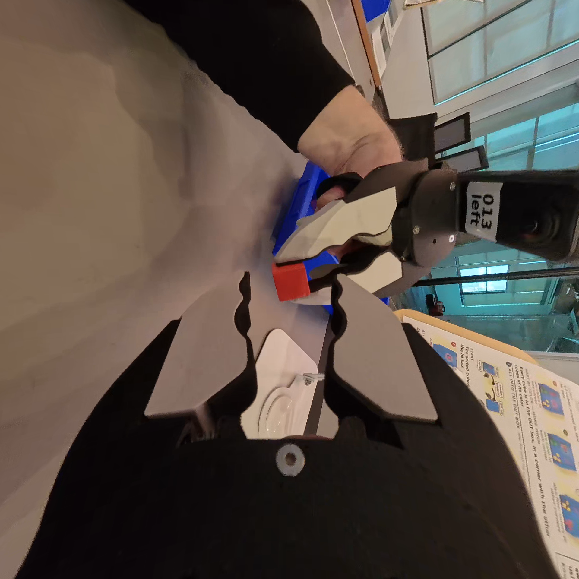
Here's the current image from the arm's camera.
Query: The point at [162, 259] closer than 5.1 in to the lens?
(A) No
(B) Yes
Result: (A)
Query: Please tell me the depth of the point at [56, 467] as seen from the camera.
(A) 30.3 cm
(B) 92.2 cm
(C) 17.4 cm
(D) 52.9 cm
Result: (C)
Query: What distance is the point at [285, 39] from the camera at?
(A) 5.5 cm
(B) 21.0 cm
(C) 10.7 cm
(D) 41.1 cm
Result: (B)
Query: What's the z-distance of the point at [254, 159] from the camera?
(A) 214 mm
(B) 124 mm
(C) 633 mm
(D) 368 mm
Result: (D)
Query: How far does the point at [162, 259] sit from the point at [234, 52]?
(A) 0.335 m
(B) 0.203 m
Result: (B)
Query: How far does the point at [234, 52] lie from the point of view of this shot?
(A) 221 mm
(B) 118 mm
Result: (A)
